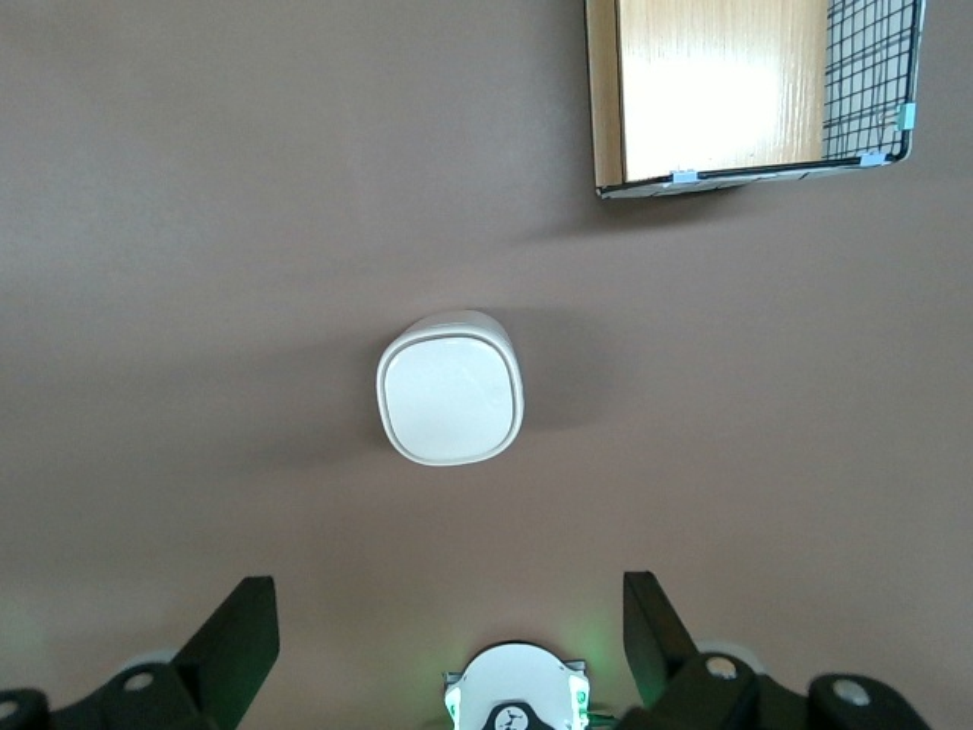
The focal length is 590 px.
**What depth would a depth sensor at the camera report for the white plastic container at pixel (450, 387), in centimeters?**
53.1 cm

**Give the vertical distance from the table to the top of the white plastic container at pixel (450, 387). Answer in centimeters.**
14.2 cm

